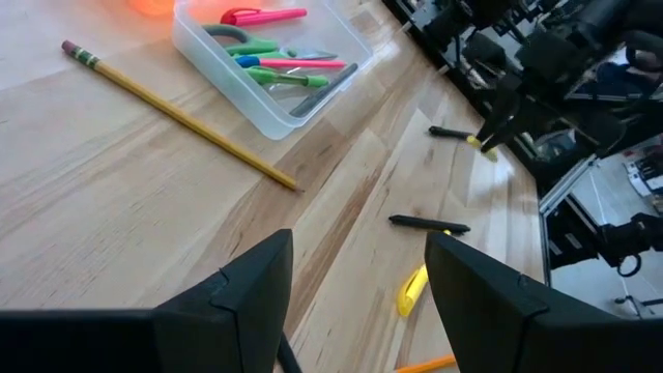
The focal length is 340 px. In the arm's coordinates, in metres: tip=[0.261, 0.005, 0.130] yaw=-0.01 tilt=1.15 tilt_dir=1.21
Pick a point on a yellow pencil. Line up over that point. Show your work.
Yellow pencil: at (75, 51)
Spot straight below the gripper: (210, 337)
Error right in the picture ≈ -0.134 m
Error up in the picture ≈ 0.151 m
Picture right, in the arm's axes = (cos(yaw), sin(yaw)) = (cos(-0.01), sin(-0.01)) = (1.000, -0.010)
Picture up, in the arm's axes = (-sin(yaw), cos(yaw)) = (0.010, 1.000)
Move = error right · picture right + error up · picture up = -0.134 · (1.000, -0.010) + 0.151 · (0.010, 1.000) = (-0.132, 0.152) m
Target = tip + move = (0.261, 0.005) + (-0.132, 0.152) = (0.129, 0.157) m
Distance to move = √((-0.132)² + 0.152²) = 0.201 m
Lined up before the move (within 0.02 m)? 0.201 ≥ 0.02, so no
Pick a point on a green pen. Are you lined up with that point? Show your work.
Green pen: at (312, 82)
Spot straight below the gripper: (210, 337)
Error right in the picture ≈ 0.036 m
Error up in the picture ≈ 0.247 m
Picture right, in the arm's axes = (cos(yaw), sin(yaw)) = (cos(-0.01), sin(-0.01)) = (1.000, -0.010)
Picture up, in the arm's axes = (-sin(yaw), cos(yaw)) = (0.010, 1.000)
Move = error right · picture right + error up · picture up = 0.036 · (1.000, -0.010) + 0.247 · (0.010, 1.000) = (0.038, 0.247) m
Target = tip + move = (0.261, 0.005) + (0.038, 0.247) = (0.299, 0.252) m
Distance to move = √(0.038² + 0.247²) = 0.250 m
Lined up (within 0.02 m)? 0.250 ≥ 0.02, so no
